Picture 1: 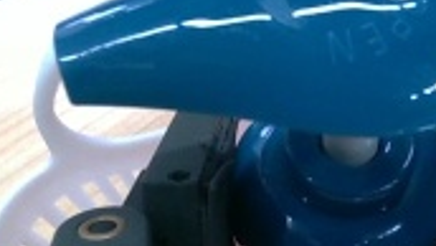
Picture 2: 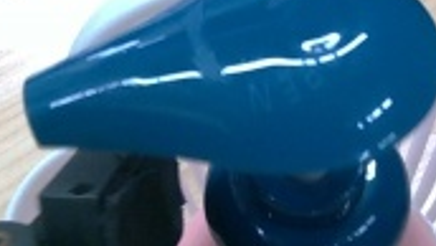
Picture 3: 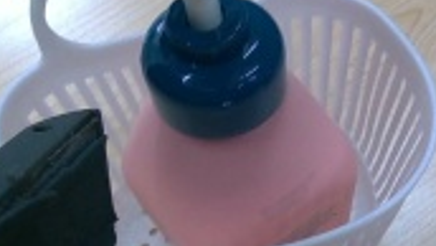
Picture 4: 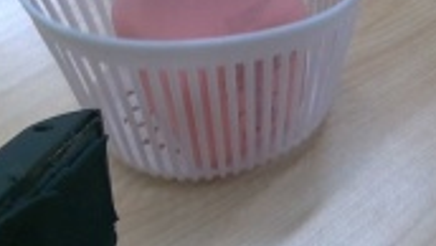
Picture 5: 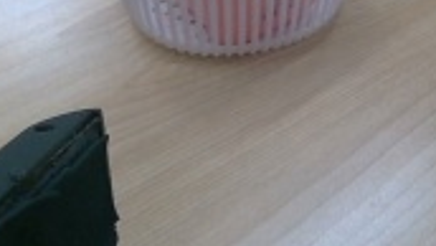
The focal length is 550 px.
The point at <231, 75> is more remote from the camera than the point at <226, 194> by 4.5 cm.
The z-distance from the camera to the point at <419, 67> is 28.8 cm.
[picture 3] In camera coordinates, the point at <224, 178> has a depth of 15.4 cm.
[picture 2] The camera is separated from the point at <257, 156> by 5.7 cm.
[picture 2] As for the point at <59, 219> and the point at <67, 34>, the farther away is the point at <67, 34>.
